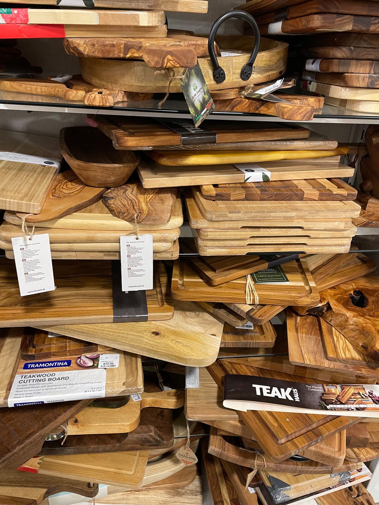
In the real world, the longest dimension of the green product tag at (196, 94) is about 0.096 m.
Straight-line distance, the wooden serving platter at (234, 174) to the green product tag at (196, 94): 0.219 m.
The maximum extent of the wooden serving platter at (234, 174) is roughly 0.443 m.
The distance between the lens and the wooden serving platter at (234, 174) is 1.161 m.
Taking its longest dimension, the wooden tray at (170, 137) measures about 0.432 m.
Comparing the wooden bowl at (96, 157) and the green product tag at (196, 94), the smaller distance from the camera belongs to the green product tag.
